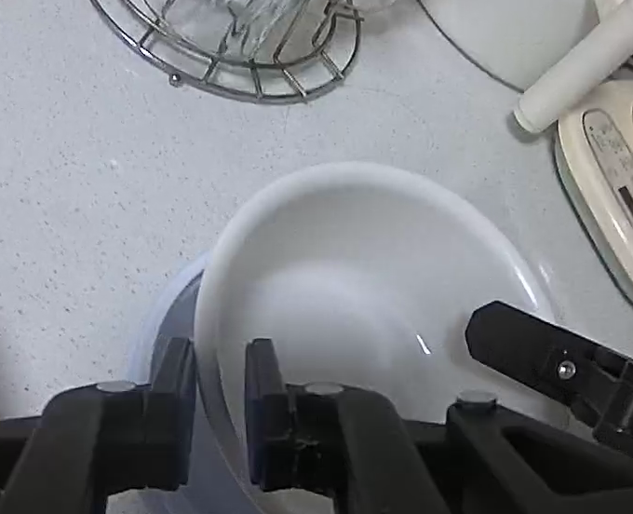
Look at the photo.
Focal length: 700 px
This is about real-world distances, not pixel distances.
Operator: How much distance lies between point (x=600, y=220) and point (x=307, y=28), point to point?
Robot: Approximately 206 mm.
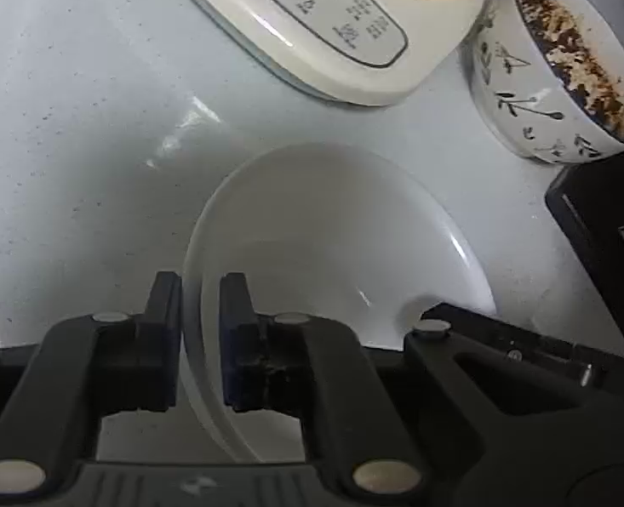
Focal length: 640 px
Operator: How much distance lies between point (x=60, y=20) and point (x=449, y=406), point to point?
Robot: Approximately 214 mm.
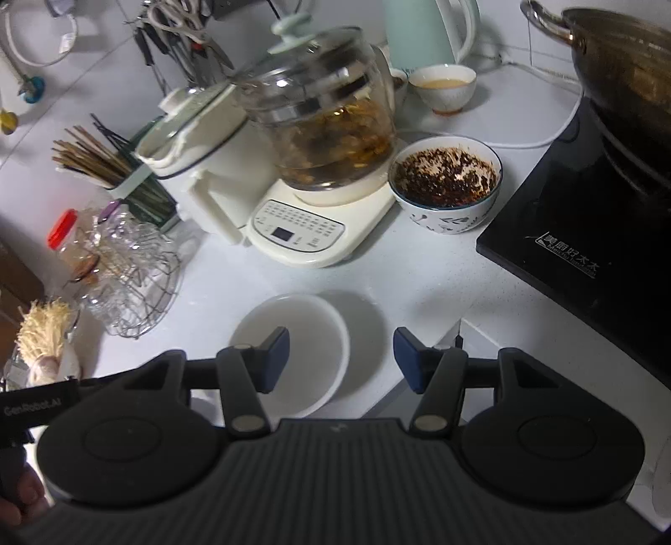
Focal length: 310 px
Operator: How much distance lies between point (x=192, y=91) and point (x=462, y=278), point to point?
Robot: Approximately 518 mm.
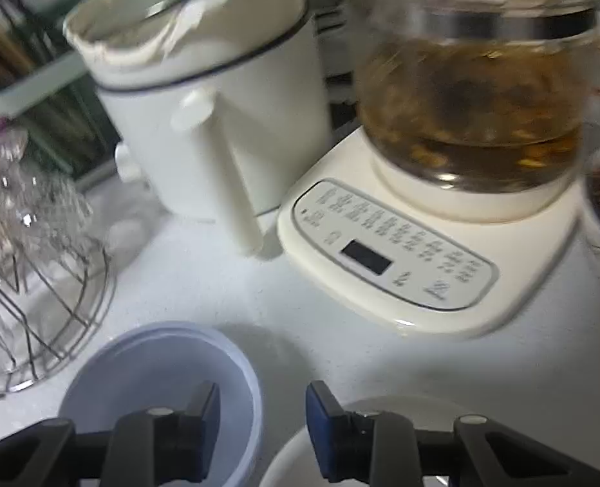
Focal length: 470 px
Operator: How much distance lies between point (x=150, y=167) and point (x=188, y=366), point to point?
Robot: Approximately 166 mm.
